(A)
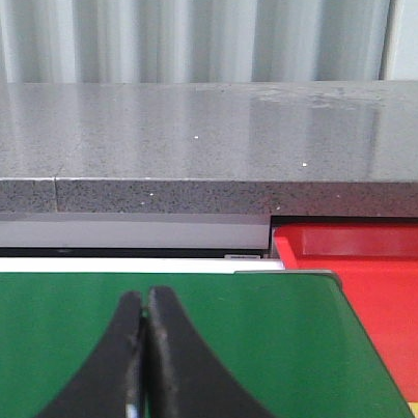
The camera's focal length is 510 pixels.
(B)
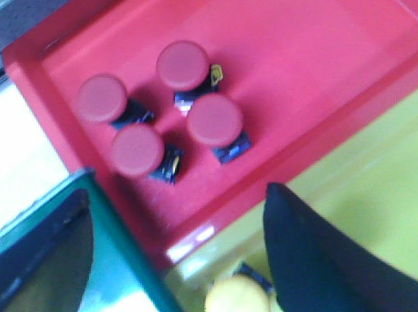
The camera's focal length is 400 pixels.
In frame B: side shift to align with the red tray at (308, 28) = 0.108 meters right
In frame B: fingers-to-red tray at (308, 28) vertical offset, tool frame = 0.014 meters up
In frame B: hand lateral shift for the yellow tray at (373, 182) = 0.144 meters right
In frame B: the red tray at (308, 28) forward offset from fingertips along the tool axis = 0.246 meters
